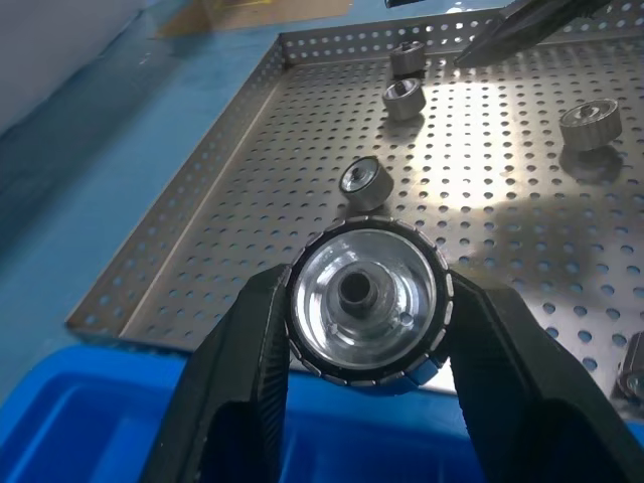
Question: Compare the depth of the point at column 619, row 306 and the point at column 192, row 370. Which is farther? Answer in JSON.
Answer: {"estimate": "point at column 619, row 306"}

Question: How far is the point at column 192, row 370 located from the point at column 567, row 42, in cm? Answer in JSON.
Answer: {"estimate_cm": 46.9}

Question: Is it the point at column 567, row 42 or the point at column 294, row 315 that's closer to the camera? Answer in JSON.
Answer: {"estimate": "point at column 294, row 315"}

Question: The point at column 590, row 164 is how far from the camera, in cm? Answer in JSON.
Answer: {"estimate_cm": 27.1}

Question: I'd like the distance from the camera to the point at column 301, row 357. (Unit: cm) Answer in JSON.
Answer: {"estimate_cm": 8.8}

